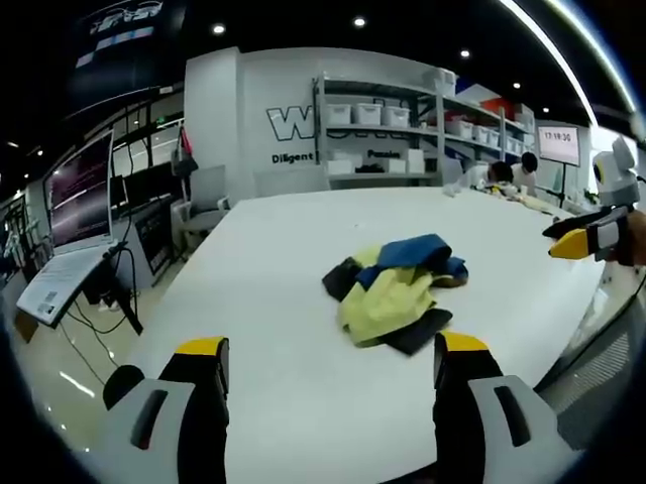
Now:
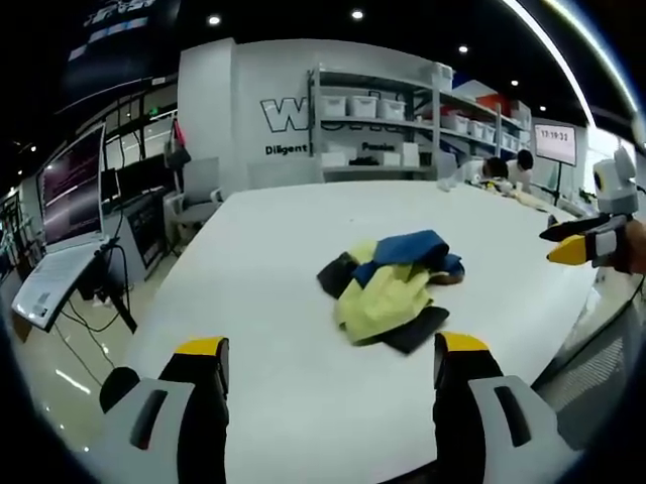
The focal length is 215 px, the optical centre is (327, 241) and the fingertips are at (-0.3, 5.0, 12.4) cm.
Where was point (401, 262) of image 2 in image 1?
[404, 266]
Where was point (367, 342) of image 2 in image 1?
[370, 343]
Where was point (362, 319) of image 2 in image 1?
[364, 320]
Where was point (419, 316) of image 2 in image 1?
[422, 317]
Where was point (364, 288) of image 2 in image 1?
[368, 291]
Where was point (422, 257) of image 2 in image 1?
[425, 260]
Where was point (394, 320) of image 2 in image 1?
[396, 321]
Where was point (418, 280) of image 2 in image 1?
[421, 283]
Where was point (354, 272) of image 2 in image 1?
[358, 276]
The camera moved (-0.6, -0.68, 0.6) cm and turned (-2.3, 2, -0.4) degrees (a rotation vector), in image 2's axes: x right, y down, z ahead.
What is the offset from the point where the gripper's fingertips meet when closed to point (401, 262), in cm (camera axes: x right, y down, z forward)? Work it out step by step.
In image 1: (404, 266)
Lens distortion: small
With the camera's turn undone = (404, 266) rotated by (2.3, -2, 0.4) degrees = (395, 258)
Parallax in x = 395 - 401 = -6 px, too small to triangulate
Estimated depth ≈ 32.3 cm
Right of the camera ≈ 11.6 cm
Down from the camera ≈ 3.4 cm
Offset = (right, down, depth) - fingertips = (11.6, 3.4, 32.3) - (-0.3, 5.0, 12.4) = (11.9, -1.6, 19.9) cm
Between the fingers? no
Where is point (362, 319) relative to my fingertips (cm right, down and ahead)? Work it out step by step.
In image 1: (364, 320)
Lens distortion: small
With the camera's turn undone = (364, 320) rotated by (2.3, -2, 0.4) degrees = (355, 310)
Parallax in y = 310 - 319 = -9 px, too small to triangulate
Estimated depth ≈ 25.7 cm
Right of the camera ≈ 4.4 cm
Down from the camera ≈ 9.9 cm
Offset = (right, down, depth) - fingertips = (4.4, 9.9, 25.7) - (-0.3, 5.0, 12.4) = (4.7, 4.9, 13.3) cm
Between the fingers? no
